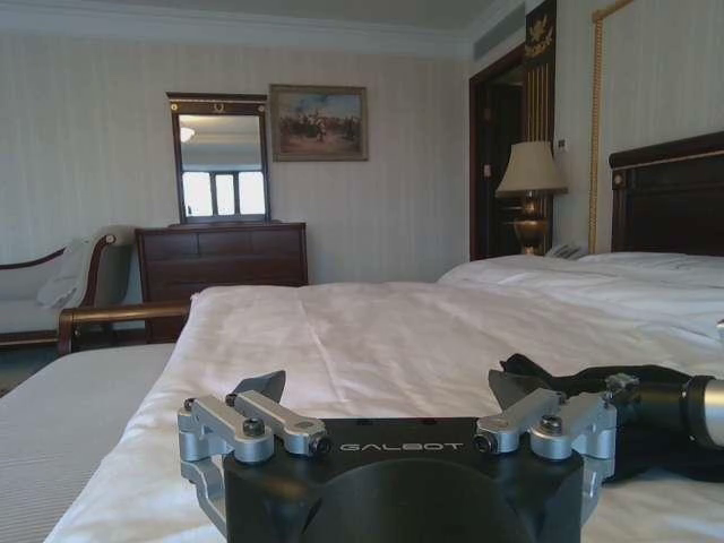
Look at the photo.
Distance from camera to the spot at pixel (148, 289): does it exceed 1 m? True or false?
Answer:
true
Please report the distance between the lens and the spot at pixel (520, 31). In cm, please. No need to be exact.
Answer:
Roughly 319 cm.
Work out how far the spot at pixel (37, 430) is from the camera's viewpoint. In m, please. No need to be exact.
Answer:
Maybe 0.98 m.
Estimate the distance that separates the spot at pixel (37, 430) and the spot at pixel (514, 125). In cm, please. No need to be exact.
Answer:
Just about 386 cm.
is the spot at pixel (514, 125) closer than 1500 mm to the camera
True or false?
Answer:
false
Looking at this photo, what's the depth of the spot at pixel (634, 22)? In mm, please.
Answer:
2273 mm or so.
